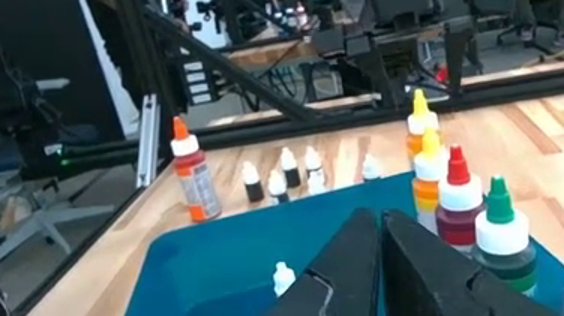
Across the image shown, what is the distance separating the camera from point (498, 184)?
0.807ft

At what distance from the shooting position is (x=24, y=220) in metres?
2.638

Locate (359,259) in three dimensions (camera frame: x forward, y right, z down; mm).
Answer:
(78, 13, 16)

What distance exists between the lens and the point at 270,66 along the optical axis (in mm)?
1803

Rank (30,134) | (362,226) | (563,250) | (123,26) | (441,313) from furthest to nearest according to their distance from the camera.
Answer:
(30,134), (123,26), (563,250), (362,226), (441,313)

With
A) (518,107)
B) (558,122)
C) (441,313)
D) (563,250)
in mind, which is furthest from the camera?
(518,107)

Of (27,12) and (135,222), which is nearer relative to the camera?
(135,222)

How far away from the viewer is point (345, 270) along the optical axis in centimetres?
7.5

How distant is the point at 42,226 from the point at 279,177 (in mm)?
2398

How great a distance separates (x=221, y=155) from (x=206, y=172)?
22.0cm

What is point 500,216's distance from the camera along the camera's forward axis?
0.809 feet

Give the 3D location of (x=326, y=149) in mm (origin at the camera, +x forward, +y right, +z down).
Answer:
(699, 65, -13)

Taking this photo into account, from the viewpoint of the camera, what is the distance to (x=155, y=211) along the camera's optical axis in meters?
0.625

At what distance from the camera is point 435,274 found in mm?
72

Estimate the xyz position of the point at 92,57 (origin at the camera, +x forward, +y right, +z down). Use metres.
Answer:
(2.947, -1.081, -0.579)

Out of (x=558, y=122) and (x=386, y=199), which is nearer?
(x=386, y=199)

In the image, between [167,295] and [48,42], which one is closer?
[167,295]

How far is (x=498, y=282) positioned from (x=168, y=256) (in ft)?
1.191

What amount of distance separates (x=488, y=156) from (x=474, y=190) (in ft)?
0.925

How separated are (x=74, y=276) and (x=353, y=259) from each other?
19.86 inches

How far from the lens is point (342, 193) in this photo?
0.402m

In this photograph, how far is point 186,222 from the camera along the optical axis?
1.886 ft
